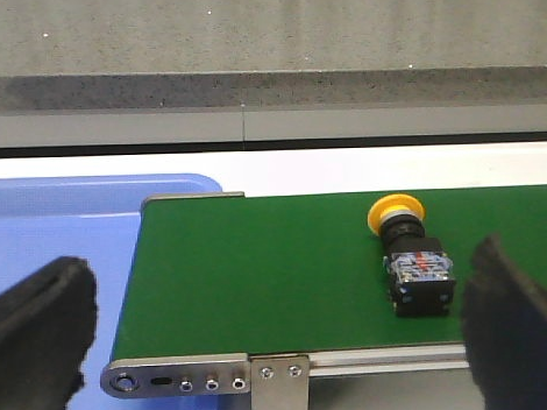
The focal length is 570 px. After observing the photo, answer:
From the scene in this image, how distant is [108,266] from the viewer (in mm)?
480

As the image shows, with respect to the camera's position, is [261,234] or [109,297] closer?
[261,234]

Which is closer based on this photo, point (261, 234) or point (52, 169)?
point (261, 234)

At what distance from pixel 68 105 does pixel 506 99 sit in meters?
0.46

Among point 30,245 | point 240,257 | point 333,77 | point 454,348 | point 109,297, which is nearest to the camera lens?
point 454,348

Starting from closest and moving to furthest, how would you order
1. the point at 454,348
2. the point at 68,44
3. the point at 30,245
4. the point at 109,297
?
1. the point at 454,348
2. the point at 109,297
3. the point at 30,245
4. the point at 68,44

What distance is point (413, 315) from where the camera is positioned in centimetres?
34.5

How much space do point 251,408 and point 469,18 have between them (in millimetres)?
559

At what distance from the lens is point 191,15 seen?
0.72 meters

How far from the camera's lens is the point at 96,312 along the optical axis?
108 mm

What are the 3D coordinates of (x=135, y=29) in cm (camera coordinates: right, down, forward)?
(-16.6, -21.1, 68.0)

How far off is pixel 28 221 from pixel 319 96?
307mm

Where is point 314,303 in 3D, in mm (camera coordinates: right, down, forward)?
(25, 60, 354)

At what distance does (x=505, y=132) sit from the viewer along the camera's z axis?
0.63 metres

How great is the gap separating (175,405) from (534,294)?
0.33 meters

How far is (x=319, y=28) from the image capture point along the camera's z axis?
26.72 inches

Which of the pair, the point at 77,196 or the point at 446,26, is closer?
the point at 77,196

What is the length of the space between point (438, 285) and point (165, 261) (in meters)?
0.18

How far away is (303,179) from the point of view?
1.913 feet

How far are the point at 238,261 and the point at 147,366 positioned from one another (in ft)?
0.31

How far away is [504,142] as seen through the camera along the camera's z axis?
63.6 centimetres

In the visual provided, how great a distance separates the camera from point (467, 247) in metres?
0.39

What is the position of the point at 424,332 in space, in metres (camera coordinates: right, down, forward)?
(0.087, 0.073, 0.335)
